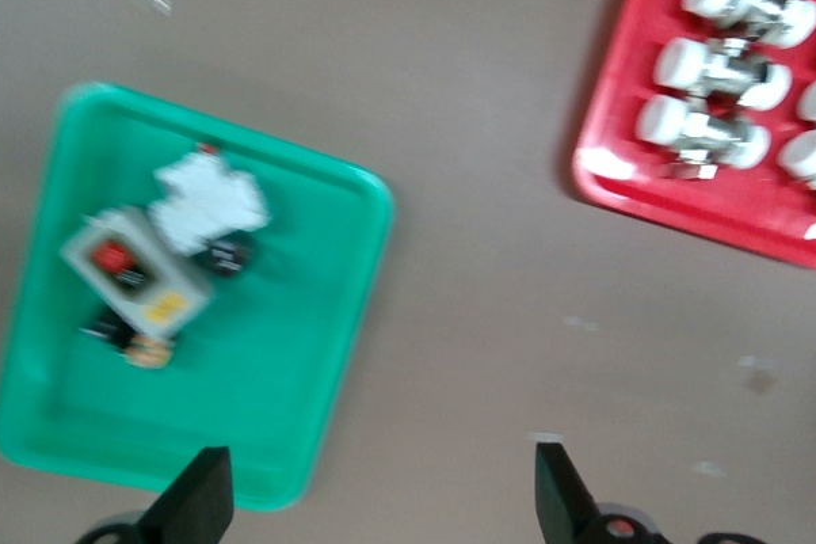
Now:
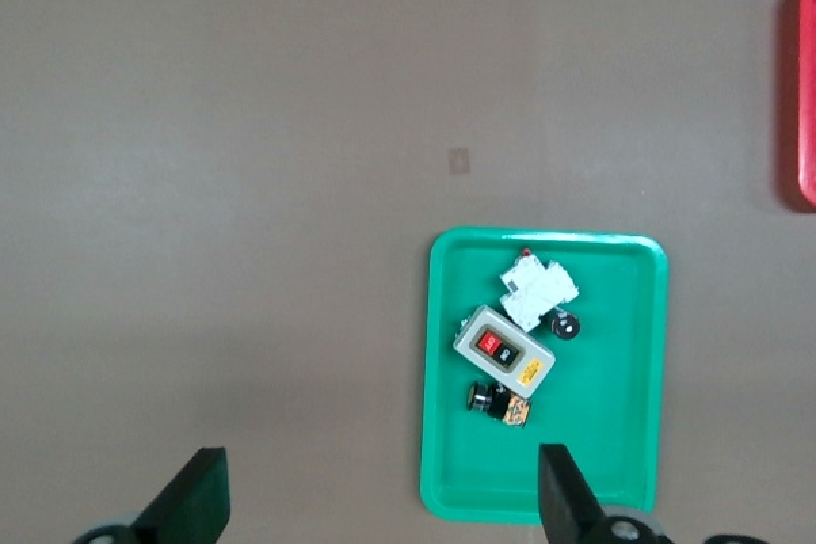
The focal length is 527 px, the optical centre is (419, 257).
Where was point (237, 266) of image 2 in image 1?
out of view
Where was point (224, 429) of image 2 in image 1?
out of view
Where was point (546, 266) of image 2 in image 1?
[231, 176]
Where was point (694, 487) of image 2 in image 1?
[364, 475]
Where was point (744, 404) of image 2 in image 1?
[444, 398]
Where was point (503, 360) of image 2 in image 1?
[130, 284]
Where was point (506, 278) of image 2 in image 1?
[165, 177]
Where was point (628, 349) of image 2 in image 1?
[324, 306]
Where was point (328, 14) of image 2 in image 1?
out of view
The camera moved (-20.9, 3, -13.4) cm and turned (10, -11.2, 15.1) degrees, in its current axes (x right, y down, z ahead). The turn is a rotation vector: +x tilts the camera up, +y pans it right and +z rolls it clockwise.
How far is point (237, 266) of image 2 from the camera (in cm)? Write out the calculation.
Same point in image 1: out of view, so can't triangulate
Estimated depth ≈ 61.4 cm
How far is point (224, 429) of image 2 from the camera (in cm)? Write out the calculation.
Same point in image 1: out of view, so can't triangulate
Estimated depth ≈ 61.9 cm
